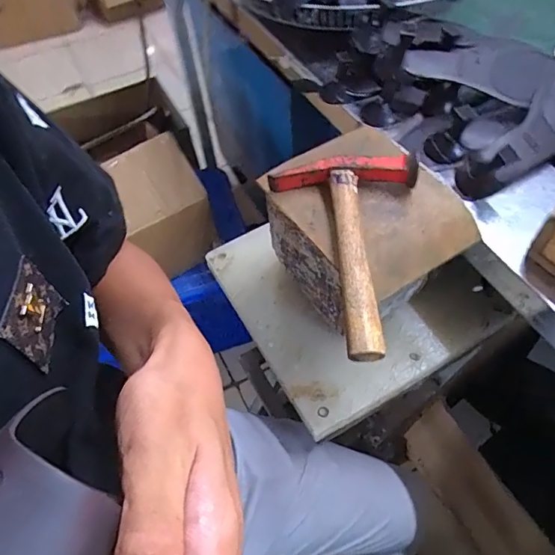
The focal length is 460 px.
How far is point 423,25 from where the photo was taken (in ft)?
2.10

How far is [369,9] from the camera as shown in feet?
1.90

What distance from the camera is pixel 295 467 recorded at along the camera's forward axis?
1.707 feet

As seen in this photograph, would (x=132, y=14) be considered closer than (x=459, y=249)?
No

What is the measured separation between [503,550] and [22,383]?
0.82 meters

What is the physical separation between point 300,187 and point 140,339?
256 mm

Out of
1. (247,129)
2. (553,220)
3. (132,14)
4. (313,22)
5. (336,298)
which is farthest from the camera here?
(132,14)

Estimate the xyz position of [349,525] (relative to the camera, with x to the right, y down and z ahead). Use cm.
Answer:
(8.7, 30.1, 55.9)

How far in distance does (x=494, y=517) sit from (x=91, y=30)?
278.1 centimetres

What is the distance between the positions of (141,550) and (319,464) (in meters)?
0.44

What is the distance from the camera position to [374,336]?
0.36 meters

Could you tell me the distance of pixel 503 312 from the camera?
55.7cm

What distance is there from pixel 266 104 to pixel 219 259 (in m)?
0.66

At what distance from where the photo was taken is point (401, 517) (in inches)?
23.63

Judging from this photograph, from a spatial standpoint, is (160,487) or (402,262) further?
(402,262)

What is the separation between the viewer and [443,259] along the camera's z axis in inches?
17.07

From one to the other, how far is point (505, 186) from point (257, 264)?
0.993 feet

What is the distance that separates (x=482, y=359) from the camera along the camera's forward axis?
112.8 centimetres

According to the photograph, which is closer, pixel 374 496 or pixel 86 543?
pixel 86 543

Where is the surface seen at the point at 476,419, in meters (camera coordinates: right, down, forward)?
(0.463, 0.329, 1.072)

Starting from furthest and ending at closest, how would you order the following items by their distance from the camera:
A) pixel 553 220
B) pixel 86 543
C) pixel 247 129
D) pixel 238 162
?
pixel 238 162
pixel 247 129
pixel 553 220
pixel 86 543

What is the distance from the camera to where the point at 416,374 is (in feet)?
1.68

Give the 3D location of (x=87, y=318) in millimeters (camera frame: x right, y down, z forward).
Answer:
(-123, 26, 298)
